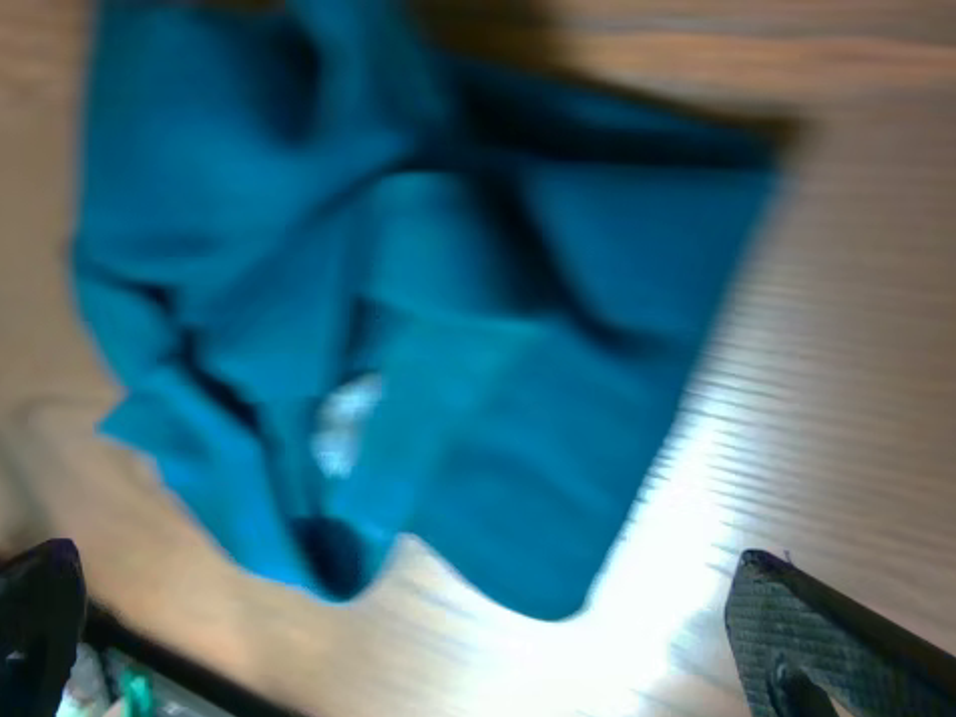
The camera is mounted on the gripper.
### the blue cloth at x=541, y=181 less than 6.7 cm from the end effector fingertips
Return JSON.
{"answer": false}

